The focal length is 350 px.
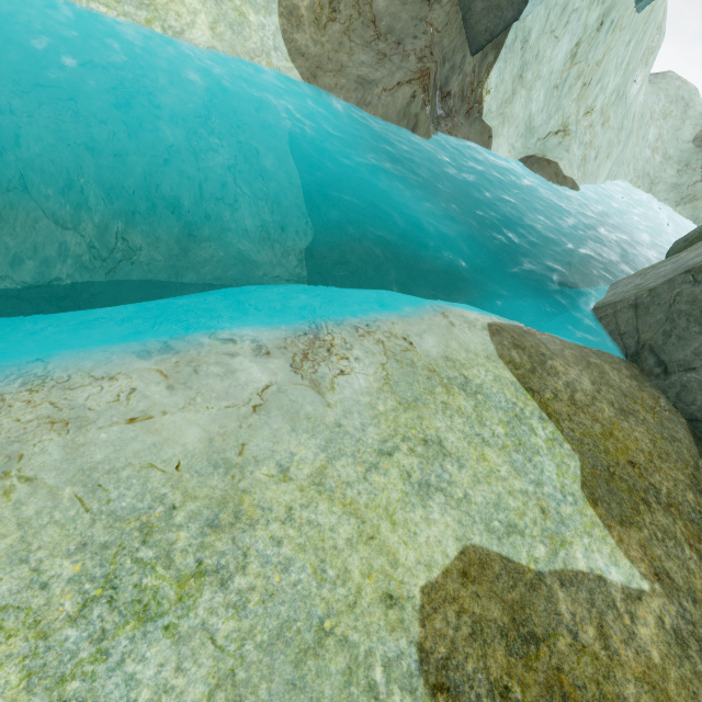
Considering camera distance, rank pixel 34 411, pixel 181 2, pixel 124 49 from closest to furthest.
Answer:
1. pixel 34 411
2. pixel 124 49
3. pixel 181 2

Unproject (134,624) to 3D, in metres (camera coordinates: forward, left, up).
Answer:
(3.01, 1.86, -2.35)

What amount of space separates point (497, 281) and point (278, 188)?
467 inches

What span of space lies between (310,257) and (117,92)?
813cm

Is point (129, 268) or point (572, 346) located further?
point (129, 268)

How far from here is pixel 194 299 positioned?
21.4 feet

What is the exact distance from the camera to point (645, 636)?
4.76 meters

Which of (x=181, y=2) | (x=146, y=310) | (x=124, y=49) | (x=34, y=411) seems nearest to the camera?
(x=34, y=411)

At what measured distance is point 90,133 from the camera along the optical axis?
35.7 ft

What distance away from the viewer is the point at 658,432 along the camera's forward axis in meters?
7.92

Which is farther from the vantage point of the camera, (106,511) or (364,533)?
(364,533)

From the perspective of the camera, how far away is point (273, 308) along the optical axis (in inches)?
265

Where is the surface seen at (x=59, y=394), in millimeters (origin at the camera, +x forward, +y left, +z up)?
(4062, 3371, -501)

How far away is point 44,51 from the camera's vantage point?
34.6 ft

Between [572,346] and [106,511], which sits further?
[572,346]

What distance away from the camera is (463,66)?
1692 centimetres

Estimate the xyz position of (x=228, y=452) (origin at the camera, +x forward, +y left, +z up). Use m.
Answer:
(4.18, 1.46, -1.21)

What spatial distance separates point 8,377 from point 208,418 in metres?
2.33

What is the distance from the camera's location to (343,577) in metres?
3.84

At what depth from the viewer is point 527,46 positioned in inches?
695

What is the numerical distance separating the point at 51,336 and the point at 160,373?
1.90 metres

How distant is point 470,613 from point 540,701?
1046 millimetres

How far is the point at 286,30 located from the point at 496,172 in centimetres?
1197
